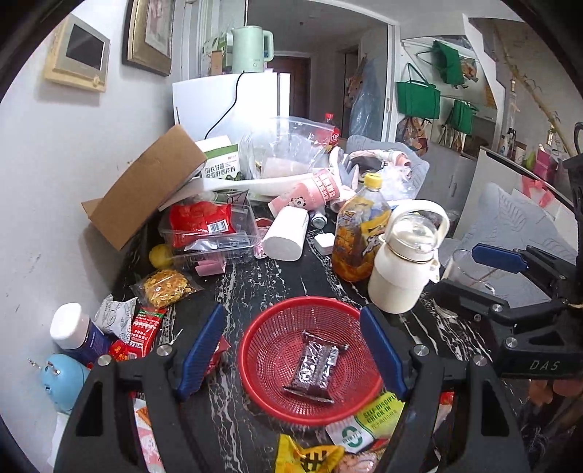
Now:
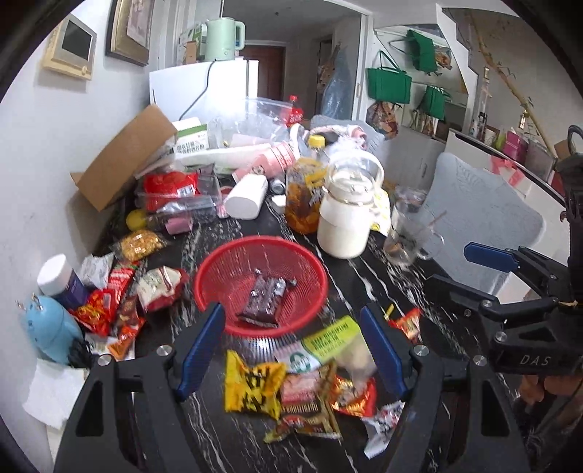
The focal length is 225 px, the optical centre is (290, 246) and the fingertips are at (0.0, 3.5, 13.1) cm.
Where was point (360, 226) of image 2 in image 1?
[419, 284]
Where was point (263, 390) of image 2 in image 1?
[318, 471]
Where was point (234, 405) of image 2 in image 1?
out of view
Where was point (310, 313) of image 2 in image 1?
[369, 395]
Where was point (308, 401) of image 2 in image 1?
out of view
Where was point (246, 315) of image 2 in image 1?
[296, 388]
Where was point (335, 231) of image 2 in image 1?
[393, 290]
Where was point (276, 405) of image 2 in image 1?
out of view
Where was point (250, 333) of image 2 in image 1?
[305, 418]
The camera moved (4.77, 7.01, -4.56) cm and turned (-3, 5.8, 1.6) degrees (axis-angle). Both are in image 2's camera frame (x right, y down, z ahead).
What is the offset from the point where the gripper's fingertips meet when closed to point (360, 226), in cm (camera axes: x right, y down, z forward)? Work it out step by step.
Same point in image 1: (419, 284)
Lens distortion: too large to triangulate
Depth ≈ 36.3 cm
Right of the camera ≈ 11.7 cm
Down from the camera ≈ -3.5 cm
Offset = (right, down, depth) - fingertips = (11.7, -3.5, 36.3) - (0.0, 3.5, 13.1) = (11.7, -7.0, 23.2) cm
Would the fingertips close on that exact spot? no
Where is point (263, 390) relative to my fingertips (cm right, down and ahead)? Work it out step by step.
Same point in image 1: (318, 471)
Lens distortion: too large to triangulate
Depth ≈ 19.7 cm
Right of the camera ≈ -2.8 cm
Down from the camera ≈ 14.9 cm
Offset = (right, down, depth) - fingertips = (-2.8, 14.9, 19.7) - (0.0, 3.5, 13.1) = (-2.8, 11.4, 6.6) cm
Would the fingertips close on that exact spot? no
